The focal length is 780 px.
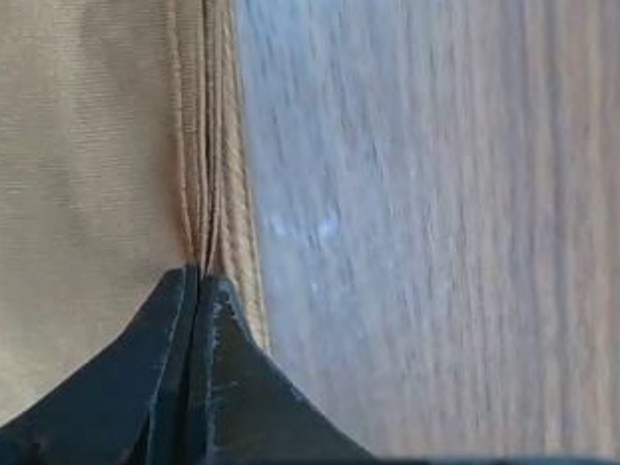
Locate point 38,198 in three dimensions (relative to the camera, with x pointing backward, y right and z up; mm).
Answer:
(-167, -60, 7)

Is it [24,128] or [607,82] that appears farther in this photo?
[607,82]

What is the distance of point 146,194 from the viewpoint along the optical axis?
0.170 meters

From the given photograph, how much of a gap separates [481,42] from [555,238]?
5.2cm

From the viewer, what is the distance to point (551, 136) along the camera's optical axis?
18.4 centimetres

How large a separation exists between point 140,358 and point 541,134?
0.119m

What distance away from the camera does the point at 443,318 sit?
0.192 m

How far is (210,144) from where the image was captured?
0.557ft

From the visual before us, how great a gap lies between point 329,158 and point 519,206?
4.9 cm

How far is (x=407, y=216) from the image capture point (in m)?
0.181

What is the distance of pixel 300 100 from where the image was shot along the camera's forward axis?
0.542ft

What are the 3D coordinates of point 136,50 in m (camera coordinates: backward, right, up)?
(-0.160, -0.037, 0.038)

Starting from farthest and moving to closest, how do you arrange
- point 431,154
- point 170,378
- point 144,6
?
point 431,154 > point 144,6 > point 170,378

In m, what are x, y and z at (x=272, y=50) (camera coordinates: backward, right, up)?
(-0.160, -0.008, 0.038)

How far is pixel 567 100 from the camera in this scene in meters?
0.182

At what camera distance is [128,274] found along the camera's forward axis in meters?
0.174

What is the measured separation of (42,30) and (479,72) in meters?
0.096

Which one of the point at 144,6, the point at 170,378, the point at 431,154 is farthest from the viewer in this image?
the point at 431,154

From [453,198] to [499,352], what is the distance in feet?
0.142

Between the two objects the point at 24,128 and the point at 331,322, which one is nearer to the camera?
the point at 24,128

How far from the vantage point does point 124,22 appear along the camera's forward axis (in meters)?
0.157

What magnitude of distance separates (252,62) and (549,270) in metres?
0.090
